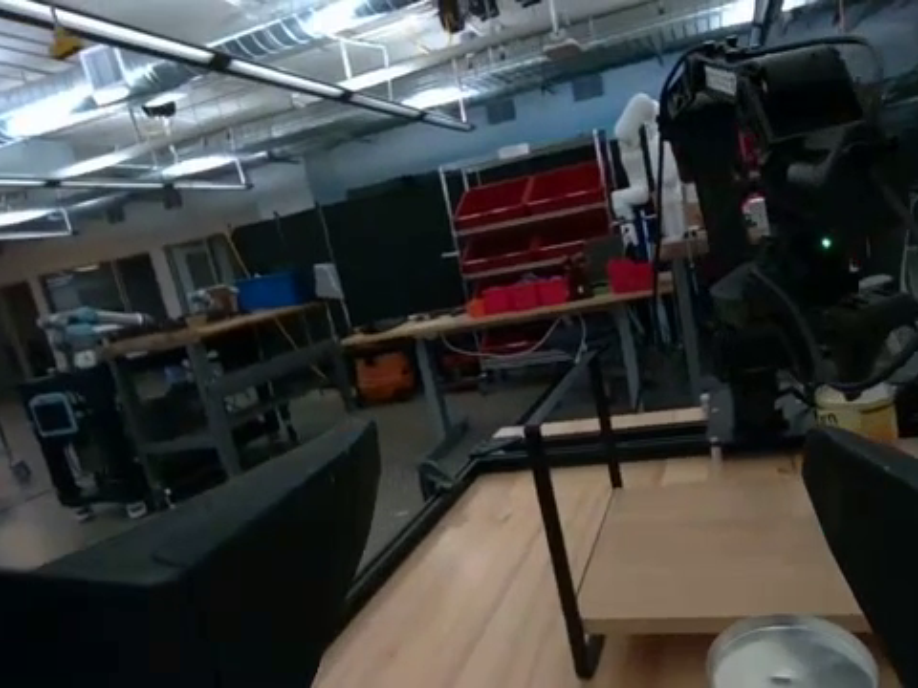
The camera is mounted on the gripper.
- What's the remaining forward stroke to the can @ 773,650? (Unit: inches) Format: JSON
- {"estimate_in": 4.5}
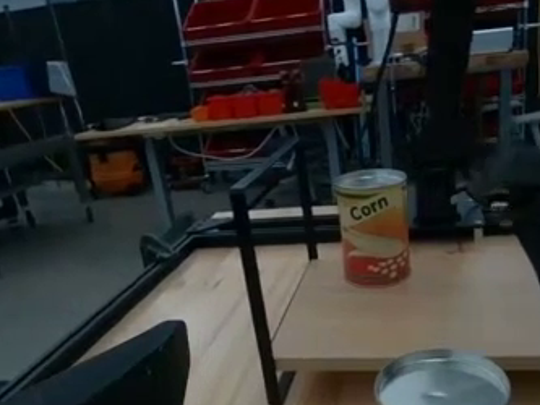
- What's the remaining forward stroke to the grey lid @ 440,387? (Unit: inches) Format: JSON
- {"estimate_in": 5.3}
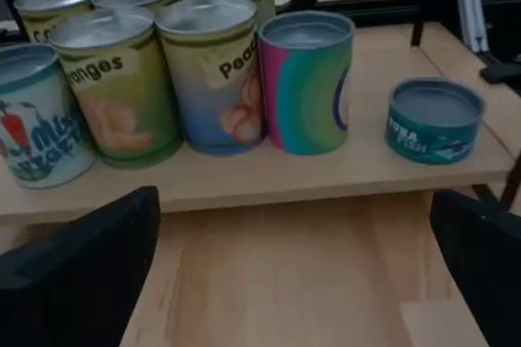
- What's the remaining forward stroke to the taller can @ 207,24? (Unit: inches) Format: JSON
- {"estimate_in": 6.4}
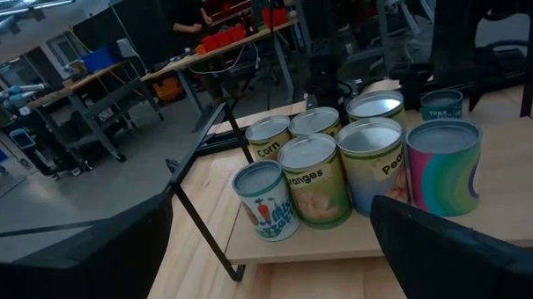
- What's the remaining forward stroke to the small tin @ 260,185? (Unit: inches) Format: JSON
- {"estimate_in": 8.3}
